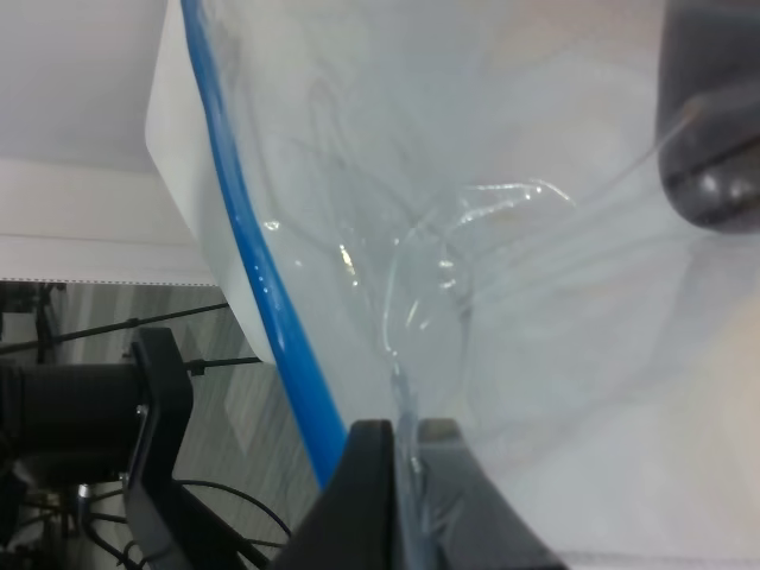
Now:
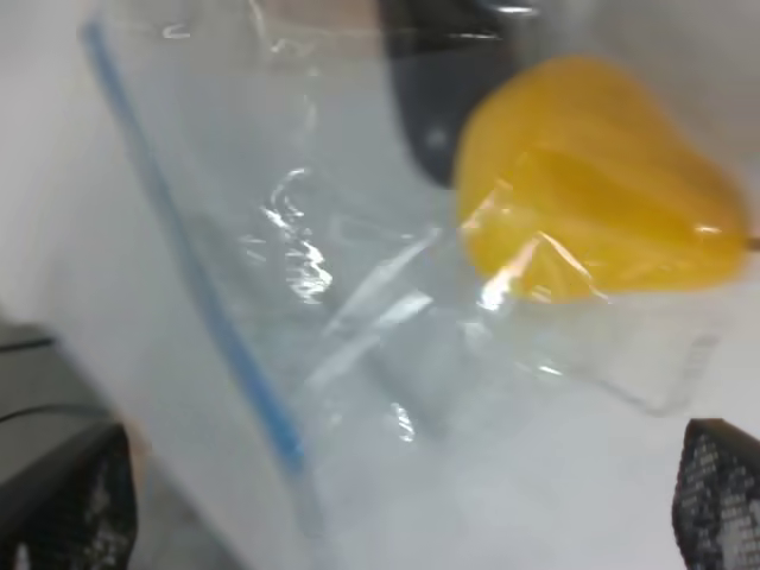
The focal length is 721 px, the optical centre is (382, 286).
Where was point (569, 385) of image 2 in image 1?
out of view
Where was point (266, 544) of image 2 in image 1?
out of view
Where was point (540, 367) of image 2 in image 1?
out of view
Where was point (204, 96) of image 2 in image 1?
[434, 140]
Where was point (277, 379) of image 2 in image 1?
[490, 464]
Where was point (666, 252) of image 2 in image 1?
out of view
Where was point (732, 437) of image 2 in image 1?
on the gripper
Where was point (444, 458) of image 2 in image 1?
out of view
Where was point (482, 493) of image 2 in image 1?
out of view
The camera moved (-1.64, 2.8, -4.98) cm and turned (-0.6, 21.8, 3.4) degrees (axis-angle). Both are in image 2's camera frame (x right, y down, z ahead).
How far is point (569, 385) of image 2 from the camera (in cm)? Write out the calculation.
In image 1: out of view, so can't triangulate
Depth ~ 27.0 cm
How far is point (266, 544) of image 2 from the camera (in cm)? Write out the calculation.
In image 1: out of view, so can't triangulate
Depth ~ 36.6 cm
